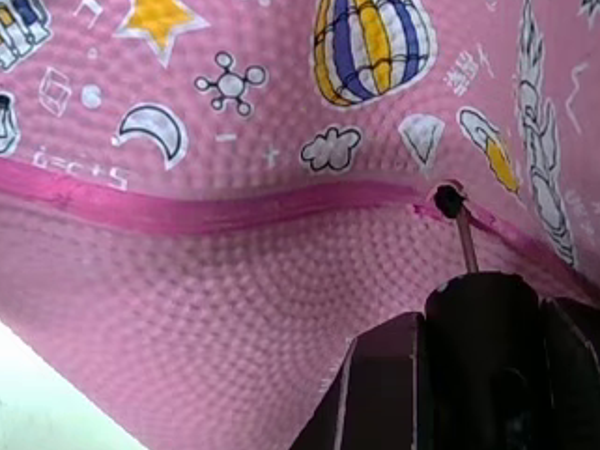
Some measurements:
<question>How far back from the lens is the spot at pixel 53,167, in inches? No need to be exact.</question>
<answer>Depth: 3in.</answer>
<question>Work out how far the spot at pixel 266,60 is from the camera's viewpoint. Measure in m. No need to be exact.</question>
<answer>It's 0.09m away.</answer>
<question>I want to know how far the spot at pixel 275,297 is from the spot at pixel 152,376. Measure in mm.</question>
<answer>It's about 21mm.</answer>
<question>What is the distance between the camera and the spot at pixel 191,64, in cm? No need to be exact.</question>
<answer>About 9cm.</answer>
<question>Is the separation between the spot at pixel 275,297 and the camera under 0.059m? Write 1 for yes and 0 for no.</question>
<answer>0</answer>
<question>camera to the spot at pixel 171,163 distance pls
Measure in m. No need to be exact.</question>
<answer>The spot at pixel 171,163 sits about 0.09m away.</answer>
